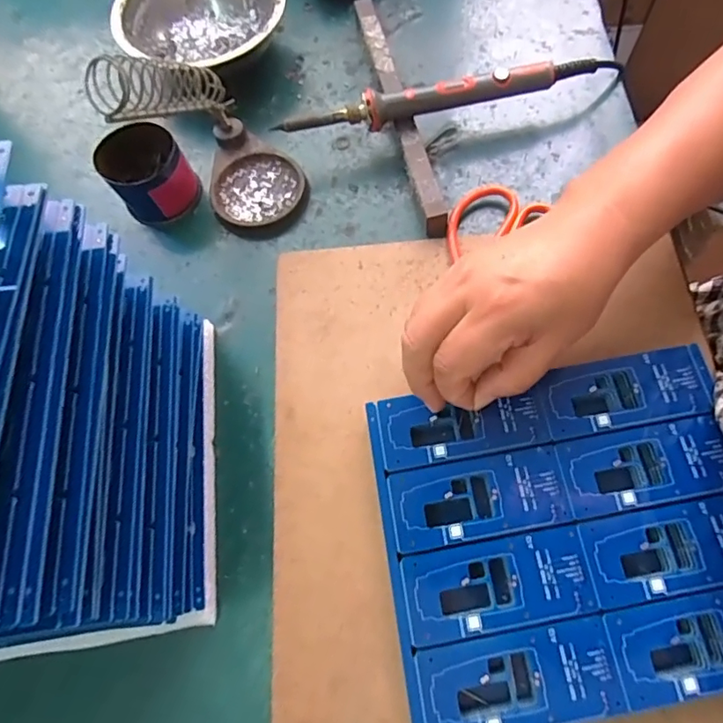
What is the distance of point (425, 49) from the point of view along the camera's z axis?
15.82 inches

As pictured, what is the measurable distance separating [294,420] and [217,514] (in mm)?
65

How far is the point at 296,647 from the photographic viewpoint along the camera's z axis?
0.27 metres

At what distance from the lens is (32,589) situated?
7.07 inches

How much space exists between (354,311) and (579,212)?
0.15m

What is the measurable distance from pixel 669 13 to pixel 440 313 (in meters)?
0.73

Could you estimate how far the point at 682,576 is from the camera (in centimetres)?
23.8

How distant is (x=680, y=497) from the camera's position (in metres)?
0.25

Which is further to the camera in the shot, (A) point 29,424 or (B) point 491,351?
(B) point 491,351

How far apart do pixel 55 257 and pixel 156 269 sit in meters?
0.14

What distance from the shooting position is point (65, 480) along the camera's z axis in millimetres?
210

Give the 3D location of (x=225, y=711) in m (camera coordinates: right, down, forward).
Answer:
(-0.067, 0.177, 0.280)

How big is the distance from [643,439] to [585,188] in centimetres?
13.6

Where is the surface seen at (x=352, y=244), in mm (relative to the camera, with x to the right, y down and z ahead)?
(-4, -80, 351)

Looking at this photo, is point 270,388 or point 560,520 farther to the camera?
point 270,388

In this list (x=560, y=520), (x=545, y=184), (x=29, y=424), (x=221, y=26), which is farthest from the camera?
(x=221, y=26)

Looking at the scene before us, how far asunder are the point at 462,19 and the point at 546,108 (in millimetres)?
114

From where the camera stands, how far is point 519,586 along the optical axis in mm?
248

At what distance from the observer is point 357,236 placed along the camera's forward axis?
1.157 ft

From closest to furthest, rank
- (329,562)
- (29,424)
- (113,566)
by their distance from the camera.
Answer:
(29,424) → (113,566) → (329,562)

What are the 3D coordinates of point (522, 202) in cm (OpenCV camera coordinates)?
(11.3, -11.1, 34.5)

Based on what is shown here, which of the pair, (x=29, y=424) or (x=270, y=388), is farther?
(x=270, y=388)

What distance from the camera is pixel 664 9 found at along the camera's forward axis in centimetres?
65.0
